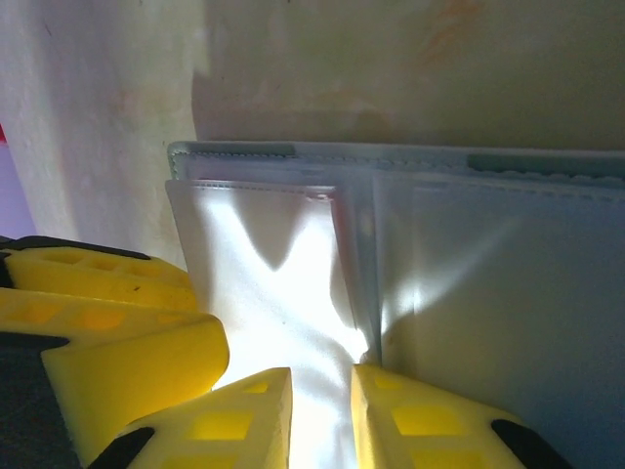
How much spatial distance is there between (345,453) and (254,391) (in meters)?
0.046

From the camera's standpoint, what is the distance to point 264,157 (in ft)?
0.332

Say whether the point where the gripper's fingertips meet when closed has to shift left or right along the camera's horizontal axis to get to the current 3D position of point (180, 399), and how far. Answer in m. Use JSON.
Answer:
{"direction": "left", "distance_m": 0.034}

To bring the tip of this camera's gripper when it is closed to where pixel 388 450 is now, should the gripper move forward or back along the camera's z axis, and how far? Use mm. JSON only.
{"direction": "back", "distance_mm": 36}

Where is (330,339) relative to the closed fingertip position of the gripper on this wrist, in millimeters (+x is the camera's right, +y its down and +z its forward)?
(2, -11, 1)

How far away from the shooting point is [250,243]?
0.098 meters

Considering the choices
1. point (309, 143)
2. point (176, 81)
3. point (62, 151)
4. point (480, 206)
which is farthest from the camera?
point (62, 151)

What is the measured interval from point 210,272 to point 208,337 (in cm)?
2.2

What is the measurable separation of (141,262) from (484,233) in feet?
0.352

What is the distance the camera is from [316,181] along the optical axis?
3.30 inches

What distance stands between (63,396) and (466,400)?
75 mm

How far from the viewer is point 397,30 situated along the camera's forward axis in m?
0.067

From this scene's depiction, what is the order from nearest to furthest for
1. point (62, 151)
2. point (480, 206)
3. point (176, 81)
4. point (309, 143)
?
1. point (480, 206)
2. point (309, 143)
3. point (176, 81)
4. point (62, 151)

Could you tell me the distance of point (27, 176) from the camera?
40.4 centimetres

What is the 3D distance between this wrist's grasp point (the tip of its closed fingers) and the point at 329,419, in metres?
0.020

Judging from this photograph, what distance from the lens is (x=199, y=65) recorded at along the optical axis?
11.5 cm

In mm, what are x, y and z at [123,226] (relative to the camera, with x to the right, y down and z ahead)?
(-108, -5, 213)

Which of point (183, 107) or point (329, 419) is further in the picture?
point (183, 107)

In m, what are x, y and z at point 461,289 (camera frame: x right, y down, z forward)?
(0.026, 0.010, 0.067)

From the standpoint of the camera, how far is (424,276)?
0.237ft

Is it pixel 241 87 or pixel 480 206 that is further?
pixel 241 87

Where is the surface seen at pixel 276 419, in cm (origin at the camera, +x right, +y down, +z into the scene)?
(-0.7, 3.3, 6.7)

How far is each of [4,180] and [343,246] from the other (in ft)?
1.954

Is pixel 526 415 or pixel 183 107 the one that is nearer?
pixel 526 415

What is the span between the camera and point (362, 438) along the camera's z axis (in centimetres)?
7.7

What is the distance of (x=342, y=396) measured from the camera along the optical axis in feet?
0.324
